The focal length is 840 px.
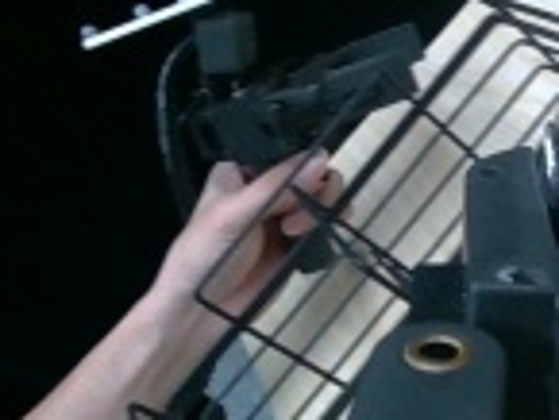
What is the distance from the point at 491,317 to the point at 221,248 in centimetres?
37.7

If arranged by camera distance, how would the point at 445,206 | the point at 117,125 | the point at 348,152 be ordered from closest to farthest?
the point at 445,206 < the point at 348,152 < the point at 117,125

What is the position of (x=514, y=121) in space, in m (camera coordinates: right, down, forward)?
(0.139, -0.052, 0.481)

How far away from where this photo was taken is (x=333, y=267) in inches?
21.24

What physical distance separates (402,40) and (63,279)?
0.976 meters

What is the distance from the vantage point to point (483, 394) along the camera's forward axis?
65 mm

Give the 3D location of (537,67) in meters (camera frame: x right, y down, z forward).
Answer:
(0.156, -0.087, 0.489)

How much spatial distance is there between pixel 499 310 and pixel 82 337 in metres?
1.404

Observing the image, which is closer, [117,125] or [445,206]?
[445,206]

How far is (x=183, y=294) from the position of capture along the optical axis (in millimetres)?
467

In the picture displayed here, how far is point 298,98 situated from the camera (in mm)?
407

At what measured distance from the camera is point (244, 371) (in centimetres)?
55.4

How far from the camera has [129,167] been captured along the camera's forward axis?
1269mm

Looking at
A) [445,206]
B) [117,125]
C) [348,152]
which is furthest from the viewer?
[117,125]

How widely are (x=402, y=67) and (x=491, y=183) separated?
0.992 feet

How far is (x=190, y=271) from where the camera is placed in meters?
0.461

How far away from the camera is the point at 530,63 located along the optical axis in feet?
1.638

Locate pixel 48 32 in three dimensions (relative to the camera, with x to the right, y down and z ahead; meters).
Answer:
(-0.286, -0.228, 1.133)

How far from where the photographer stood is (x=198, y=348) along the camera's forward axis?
1.575 ft

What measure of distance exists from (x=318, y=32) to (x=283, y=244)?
0.773 metres

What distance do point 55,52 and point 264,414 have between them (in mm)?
764

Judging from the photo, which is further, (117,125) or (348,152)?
(117,125)
